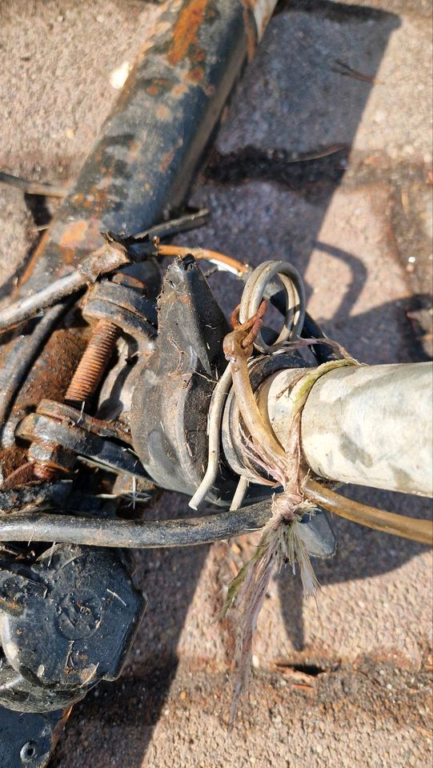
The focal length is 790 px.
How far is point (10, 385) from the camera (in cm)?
20.7
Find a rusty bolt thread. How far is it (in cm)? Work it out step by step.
Position in the image: (93, 363)
Endpoints: (74, 405), (111, 322)
Size in the image = sqrt((111 - 74)^2 + (405 - 322)^2) = 91 px
Real size ≈ 2.4 cm
Distance from the camera = focal length * real size / size in the image = 790 * 2.4 / 91 = 20.8 cm
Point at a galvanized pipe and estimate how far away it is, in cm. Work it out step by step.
Position in the image: (363, 425)
Endpoints: (259, 399), (432, 442)
Size in the image = sqrt((432 - 259)^2 + (442 - 399)^2) = 178 px
Real size ≈ 3.2 cm
Distance from the camera = focal length * real size / size in the image = 790 * 3.2 / 178 = 14.2 cm
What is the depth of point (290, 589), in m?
0.261
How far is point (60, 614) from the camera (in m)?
0.187
